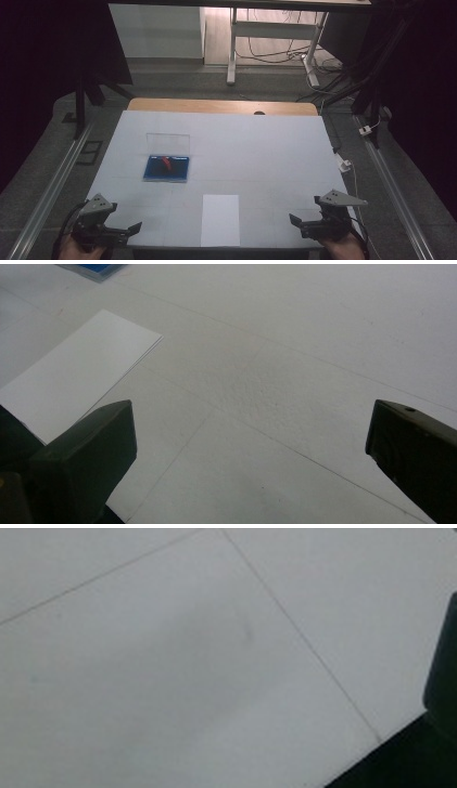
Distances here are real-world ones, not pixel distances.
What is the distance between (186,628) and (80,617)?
0.130 ft

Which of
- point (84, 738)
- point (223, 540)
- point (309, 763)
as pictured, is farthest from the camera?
point (223, 540)

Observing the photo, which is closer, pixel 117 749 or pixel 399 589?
pixel 117 749

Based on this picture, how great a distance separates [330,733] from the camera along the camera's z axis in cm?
19.0

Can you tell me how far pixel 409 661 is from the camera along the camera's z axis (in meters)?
0.211

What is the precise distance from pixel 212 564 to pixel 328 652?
0.186ft

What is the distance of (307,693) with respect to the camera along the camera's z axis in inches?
7.60

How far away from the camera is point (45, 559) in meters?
0.182

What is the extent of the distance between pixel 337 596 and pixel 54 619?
113 millimetres

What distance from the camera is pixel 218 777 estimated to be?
17.1 centimetres

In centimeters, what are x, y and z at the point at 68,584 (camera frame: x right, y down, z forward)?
(-6.0, -2.7, 18.1)

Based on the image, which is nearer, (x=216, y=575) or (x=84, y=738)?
(x=84, y=738)

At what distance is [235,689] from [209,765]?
3.0 cm

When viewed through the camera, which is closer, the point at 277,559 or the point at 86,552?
the point at 86,552

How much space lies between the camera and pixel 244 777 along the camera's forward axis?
174mm

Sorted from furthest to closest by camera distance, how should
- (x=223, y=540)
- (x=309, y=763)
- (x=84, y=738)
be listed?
(x=223, y=540), (x=309, y=763), (x=84, y=738)

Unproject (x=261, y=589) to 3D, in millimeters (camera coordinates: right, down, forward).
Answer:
(12, -27, 204)

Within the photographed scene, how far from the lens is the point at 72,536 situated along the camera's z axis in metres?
0.189

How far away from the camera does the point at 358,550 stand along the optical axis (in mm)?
225

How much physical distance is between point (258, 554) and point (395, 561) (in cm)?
6.1

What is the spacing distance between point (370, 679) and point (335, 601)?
1.35 inches

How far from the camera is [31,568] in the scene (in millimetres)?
179

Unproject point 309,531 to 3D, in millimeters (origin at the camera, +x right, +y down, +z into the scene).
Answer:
(33, -54, 222)
